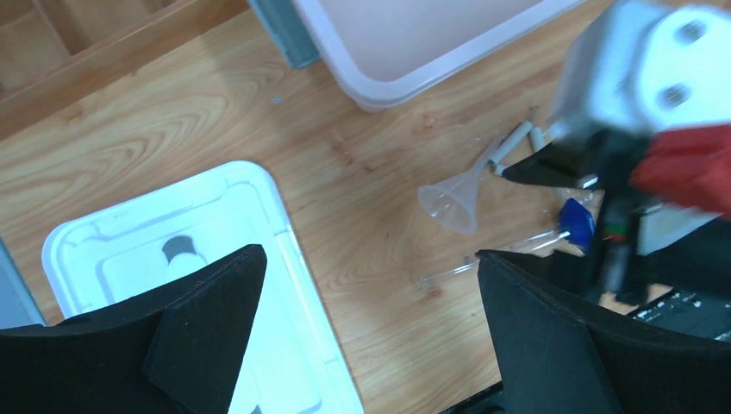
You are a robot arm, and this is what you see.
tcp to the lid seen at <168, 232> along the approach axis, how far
125 mm
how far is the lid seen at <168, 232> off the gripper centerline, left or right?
left: 195 mm
